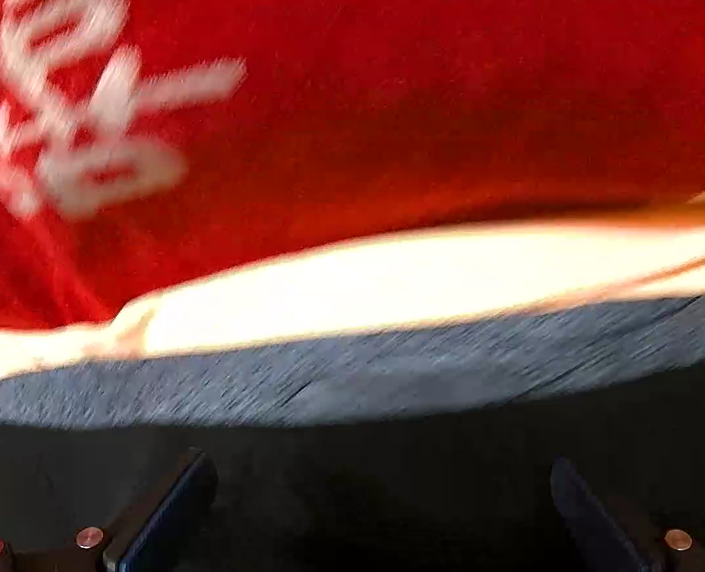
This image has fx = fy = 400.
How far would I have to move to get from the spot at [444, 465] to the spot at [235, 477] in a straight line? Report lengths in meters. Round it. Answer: 0.08 meters
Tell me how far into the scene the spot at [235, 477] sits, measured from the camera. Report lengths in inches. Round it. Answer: 5 inches
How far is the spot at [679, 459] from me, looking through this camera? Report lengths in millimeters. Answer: 100 millimeters
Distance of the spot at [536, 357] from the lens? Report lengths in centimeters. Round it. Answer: 13 centimeters
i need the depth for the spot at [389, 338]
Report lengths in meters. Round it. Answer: 0.14 meters
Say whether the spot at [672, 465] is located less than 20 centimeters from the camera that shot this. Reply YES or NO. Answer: YES
